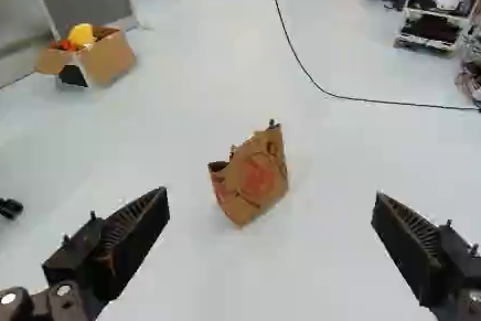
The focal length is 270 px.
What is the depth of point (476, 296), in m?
0.103
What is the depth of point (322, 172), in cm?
134.8
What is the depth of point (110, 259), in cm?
11.8
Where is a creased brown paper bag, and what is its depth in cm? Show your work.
Pixel: (252, 180)
Edge pixels: (216, 201), (284, 155)
Span in the image = √((284 - 216)² + (201 - 155)²) = 82 px
True span ≈ 35.1 cm
Depth = focal length × true span / span in the image = 270 × 35.1 / 82 = 115.6 cm
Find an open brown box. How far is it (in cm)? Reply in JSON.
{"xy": [108, 60], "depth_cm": 189.8}
